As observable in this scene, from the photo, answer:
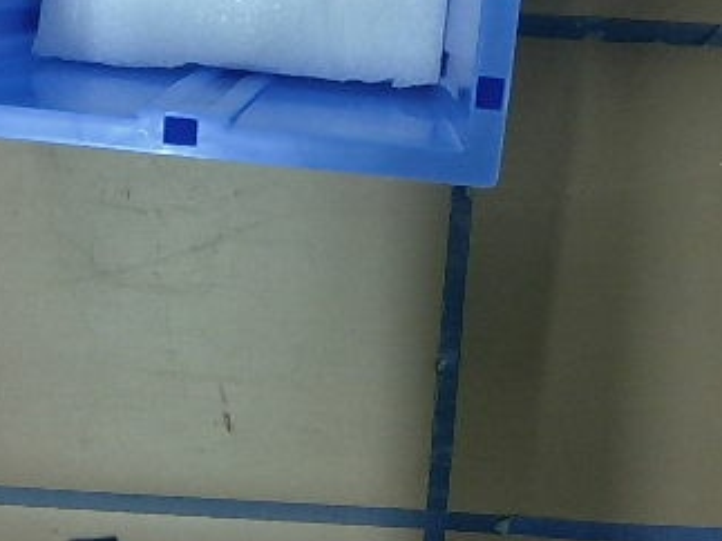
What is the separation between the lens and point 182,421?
493 millimetres

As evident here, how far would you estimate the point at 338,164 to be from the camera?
31.9 cm

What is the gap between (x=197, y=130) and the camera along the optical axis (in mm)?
315

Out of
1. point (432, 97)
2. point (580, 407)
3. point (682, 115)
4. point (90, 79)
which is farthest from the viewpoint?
point (580, 407)

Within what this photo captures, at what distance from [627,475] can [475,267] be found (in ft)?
0.412

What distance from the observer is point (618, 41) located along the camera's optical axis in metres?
0.446

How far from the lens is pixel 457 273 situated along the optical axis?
474 millimetres

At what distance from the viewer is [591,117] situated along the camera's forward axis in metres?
0.455

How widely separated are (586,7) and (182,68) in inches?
6.90

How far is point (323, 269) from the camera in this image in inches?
18.62

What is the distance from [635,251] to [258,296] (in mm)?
173

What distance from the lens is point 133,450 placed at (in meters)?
0.497

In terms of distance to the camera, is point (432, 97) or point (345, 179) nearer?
point (432, 97)

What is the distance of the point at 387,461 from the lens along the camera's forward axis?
498mm

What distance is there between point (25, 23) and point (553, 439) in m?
0.300

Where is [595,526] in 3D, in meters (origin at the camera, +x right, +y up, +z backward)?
(0.112, -0.122, -0.508)

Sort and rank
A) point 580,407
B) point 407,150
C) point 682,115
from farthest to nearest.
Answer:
1. point 580,407
2. point 682,115
3. point 407,150

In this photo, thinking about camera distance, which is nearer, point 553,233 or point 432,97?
point 432,97

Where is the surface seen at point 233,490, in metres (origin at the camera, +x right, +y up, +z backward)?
(-0.061, -0.104, -0.502)

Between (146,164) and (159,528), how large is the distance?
0.581ft

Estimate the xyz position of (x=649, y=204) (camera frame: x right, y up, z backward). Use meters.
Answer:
(0.129, 0.030, -0.466)

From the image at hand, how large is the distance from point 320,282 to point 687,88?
18.4 centimetres

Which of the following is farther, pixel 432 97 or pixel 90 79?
pixel 432 97
